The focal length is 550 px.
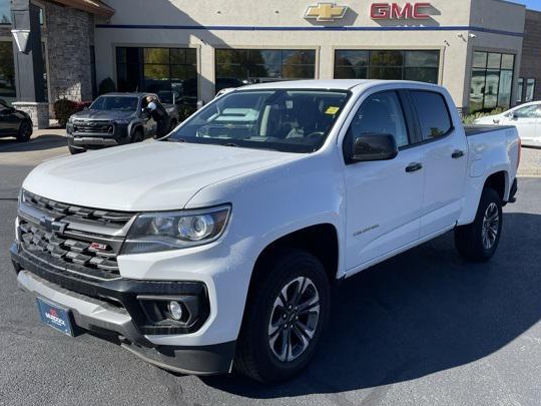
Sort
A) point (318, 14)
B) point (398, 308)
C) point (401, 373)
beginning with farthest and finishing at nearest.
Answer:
point (318, 14), point (398, 308), point (401, 373)

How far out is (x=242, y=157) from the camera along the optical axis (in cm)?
354

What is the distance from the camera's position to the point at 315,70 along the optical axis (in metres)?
25.6

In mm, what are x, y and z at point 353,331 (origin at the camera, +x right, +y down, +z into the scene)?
(633, 982, 4203)

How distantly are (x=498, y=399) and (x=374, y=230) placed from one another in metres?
1.35

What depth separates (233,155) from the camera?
363cm

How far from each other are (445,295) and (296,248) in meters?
2.17

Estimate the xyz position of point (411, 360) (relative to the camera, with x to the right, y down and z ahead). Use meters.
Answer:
(0.96, 1.08, 3.76)

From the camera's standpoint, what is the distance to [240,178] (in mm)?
3021

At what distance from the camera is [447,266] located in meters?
5.80

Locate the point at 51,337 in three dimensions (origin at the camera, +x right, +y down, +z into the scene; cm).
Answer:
(-160, 98, 402)

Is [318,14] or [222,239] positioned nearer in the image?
[222,239]

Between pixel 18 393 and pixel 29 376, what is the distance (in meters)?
0.19

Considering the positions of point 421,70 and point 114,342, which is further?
point 421,70

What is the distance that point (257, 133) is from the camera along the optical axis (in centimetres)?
412

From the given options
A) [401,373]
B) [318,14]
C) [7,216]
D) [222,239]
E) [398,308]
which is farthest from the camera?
[318,14]

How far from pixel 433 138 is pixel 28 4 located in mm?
18805

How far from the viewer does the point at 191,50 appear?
1019 inches

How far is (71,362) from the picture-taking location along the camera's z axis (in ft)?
12.0

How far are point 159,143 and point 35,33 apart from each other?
59.4 ft

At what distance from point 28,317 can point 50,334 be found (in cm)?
40

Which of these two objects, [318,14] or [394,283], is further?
[318,14]

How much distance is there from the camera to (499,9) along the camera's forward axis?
1009 inches
